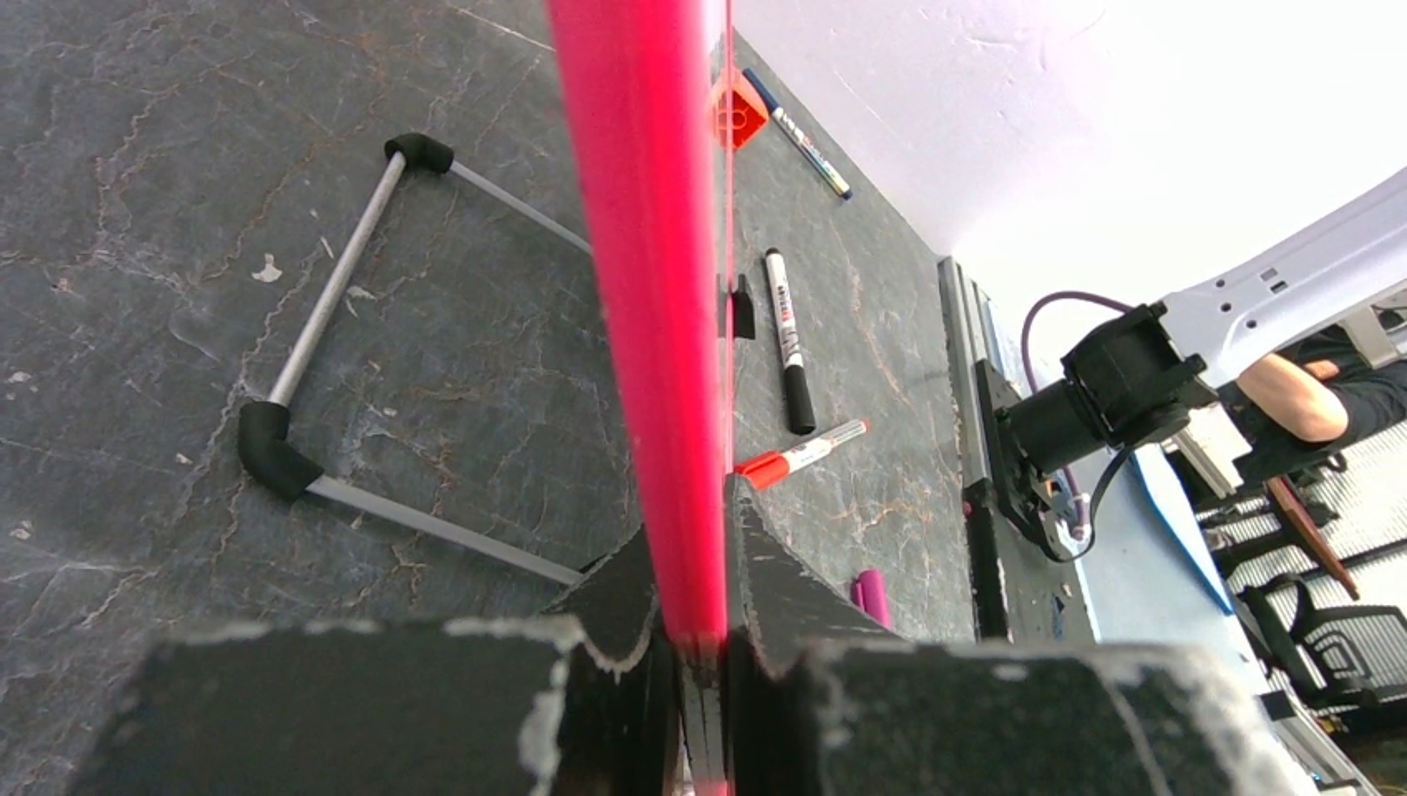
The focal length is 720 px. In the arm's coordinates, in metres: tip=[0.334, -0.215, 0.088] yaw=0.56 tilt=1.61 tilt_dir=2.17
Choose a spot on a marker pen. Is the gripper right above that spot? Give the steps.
Marker pen: at (774, 465)
Going straight down, the gripper lands at: (508, 631)
Gap right in the picture ≈ 0.107 m
Gap up in the picture ≈ 0.109 m
Picture right, in the arm's axes = (cos(yaw), sin(yaw)) = (cos(0.56), sin(0.56)) = (0.847, 0.531)
Picture up, in the arm's axes = (-sin(yaw), cos(yaw)) = (-0.531, 0.847)
Move = gap right · picture right + gap up · picture up = 0.107 · (0.847, 0.531) + 0.109 · (-0.531, 0.847) = (0.033, 0.149) m
Target = tip + move = (0.334, -0.215) + (0.033, 0.149) = (0.367, -0.066) m
Distance to move = √(0.033² + 0.149²) = 0.153 m
Lined up (within 0.02 m)? 0.153 ≥ 0.02, so no
